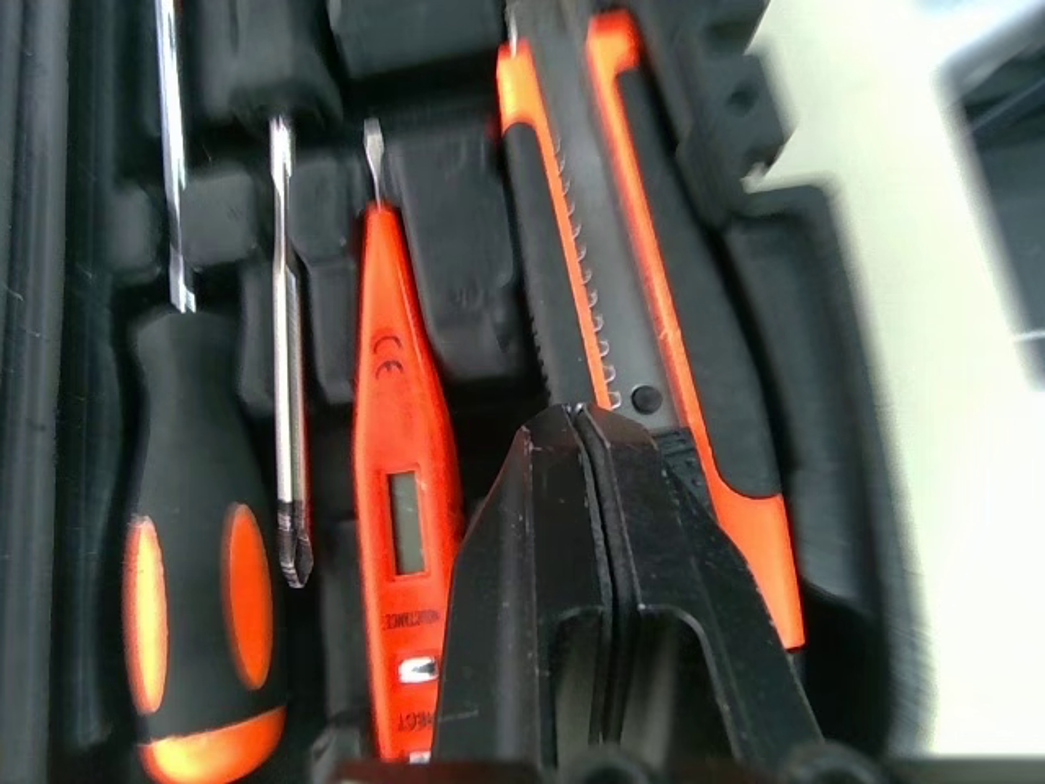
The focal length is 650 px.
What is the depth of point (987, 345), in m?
0.12
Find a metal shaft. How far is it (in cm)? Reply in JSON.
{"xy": [183, 298], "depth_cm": 11.9}
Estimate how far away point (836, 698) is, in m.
0.10
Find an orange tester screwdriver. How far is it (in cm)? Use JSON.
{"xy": [409, 485], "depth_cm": 10.5}
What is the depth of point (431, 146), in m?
0.12
